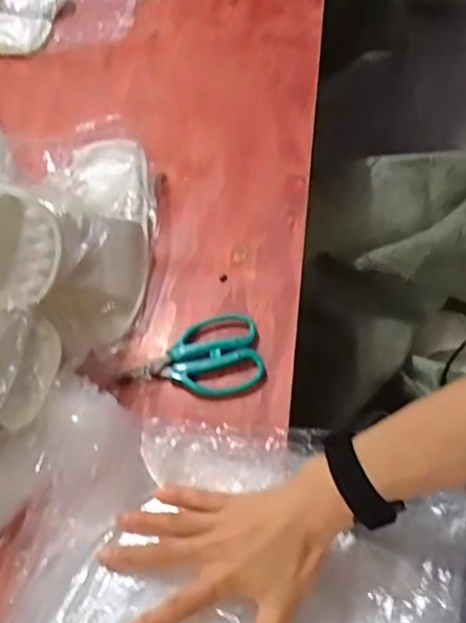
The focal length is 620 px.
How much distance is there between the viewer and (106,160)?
71.2 cm

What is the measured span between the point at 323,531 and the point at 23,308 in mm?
290

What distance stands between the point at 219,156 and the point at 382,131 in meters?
0.954

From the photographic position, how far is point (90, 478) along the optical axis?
0.480m

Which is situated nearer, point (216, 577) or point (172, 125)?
point (216, 577)

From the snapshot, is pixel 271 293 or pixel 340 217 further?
pixel 340 217

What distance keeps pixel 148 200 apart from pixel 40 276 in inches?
8.09

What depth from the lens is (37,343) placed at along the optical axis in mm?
531

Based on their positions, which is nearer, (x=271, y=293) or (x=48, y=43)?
(x=271, y=293)

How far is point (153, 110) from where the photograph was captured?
2.603 ft

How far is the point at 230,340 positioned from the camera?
22.52 inches

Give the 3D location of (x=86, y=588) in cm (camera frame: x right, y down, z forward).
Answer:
(-10.9, 20.6, 44.9)

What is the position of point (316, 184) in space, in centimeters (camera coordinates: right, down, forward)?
(11.5, -17.1, 85.5)

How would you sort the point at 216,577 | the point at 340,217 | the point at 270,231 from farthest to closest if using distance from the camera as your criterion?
the point at 340,217
the point at 270,231
the point at 216,577

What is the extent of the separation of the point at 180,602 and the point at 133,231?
363 millimetres

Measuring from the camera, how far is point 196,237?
26.43 inches

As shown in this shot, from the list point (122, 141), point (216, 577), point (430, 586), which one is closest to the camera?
point (430, 586)

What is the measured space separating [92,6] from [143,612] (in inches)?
33.67

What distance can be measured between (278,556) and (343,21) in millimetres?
1334

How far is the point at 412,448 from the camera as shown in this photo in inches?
14.20

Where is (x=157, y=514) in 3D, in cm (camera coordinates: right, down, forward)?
(-6.0, 16.2, 48.3)

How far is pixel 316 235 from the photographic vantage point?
2.742 ft

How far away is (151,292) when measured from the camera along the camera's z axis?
0.633 meters
